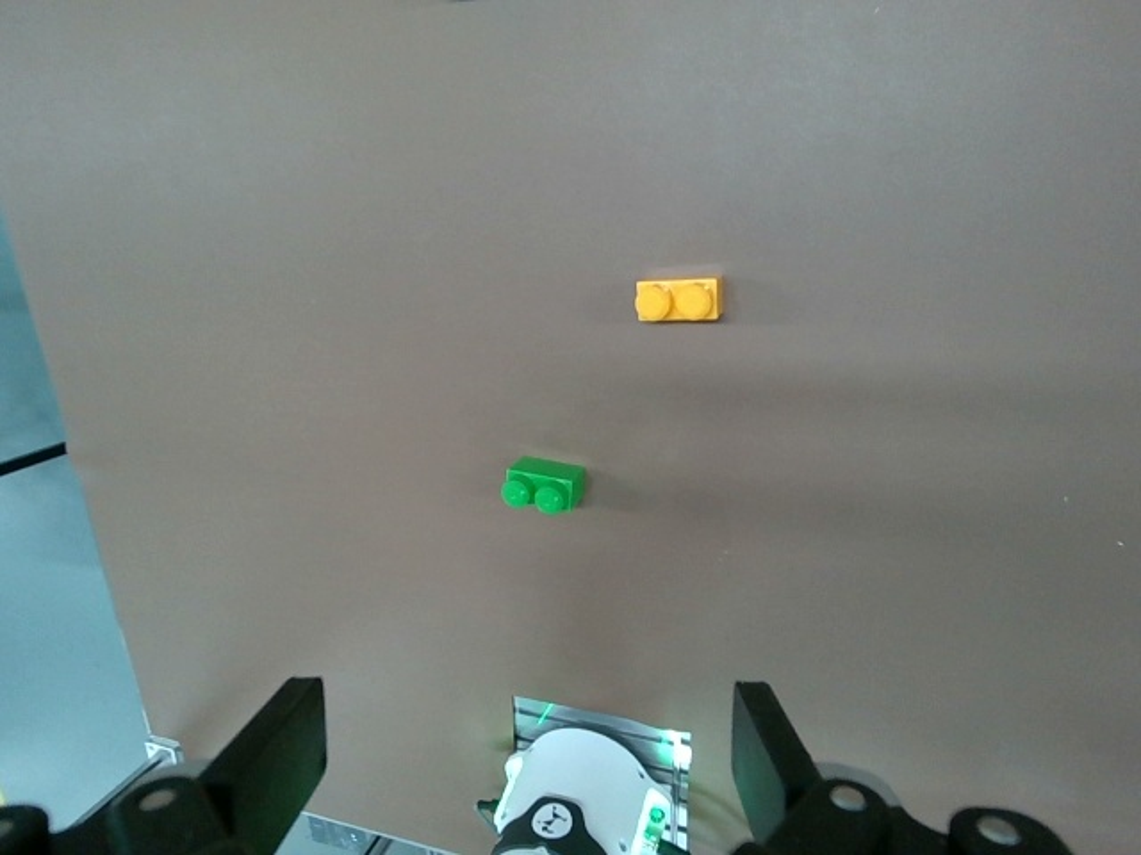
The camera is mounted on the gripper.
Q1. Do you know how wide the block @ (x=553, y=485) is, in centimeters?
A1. 6.8 cm

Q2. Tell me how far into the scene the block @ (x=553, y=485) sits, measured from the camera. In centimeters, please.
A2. 60.6 cm

